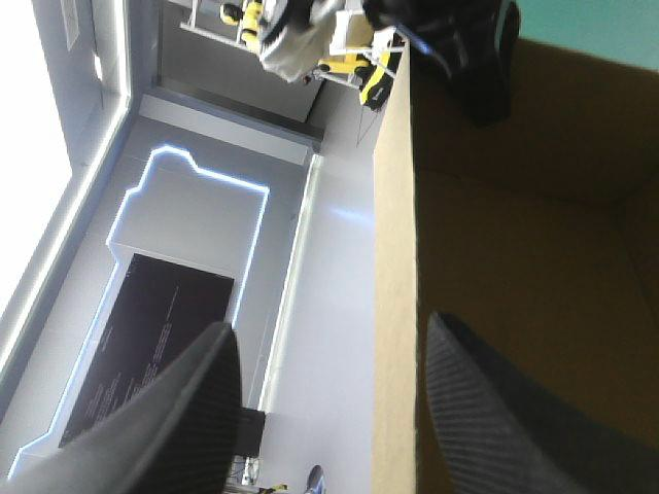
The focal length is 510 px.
Prompt: How do the surface at [351, 298] and the surface at [516, 439] compare, which is closer to the camera?
Response: The surface at [516, 439].

Prompt: Which one's further back, the surface at [66, 323] or the surface at [155, 97]?
Response: The surface at [155, 97].

Prompt: Find the depth of the surface at [114, 58].
Response: 5.02m.

